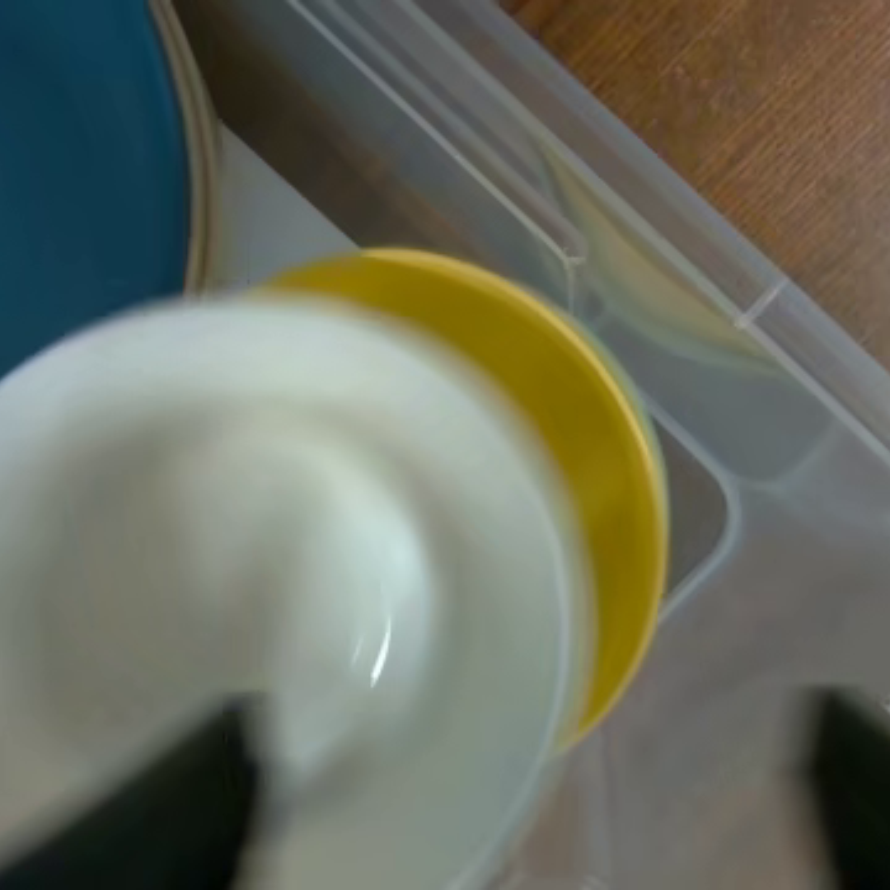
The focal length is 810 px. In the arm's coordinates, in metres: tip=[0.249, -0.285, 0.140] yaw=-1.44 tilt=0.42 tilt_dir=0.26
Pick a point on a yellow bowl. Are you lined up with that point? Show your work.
Yellow bowl: pixel (557, 379)
Spot straight below the gripper: (568, 539)
Error right in the picture: about -0.001 m
Error up in the picture: about 0.045 m
Picture right, in the arm's axes = (cos(yaw), sin(yaw)) = (cos(-1.44), sin(-1.44)) = (0.130, -0.991)
Picture up, in the arm's axes = (-sin(yaw), cos(yaw)) = (0.991, 0.130)
Move = error right * picture right + error up * picture up = -0.001 * (0.130, -0.991) + 0.045 * (0.991, 0.130) = (0.044, 0.007) m
Target = tip + move = (0.249, -0.285) + (0.044, 0.007) = (0.293, -0.278) m
Length of the move = sqrt(0.044^2 + 0.007^2) = 0.045 m
Lined up (within 0.02 m)? 0.045 >= 0.02, so no
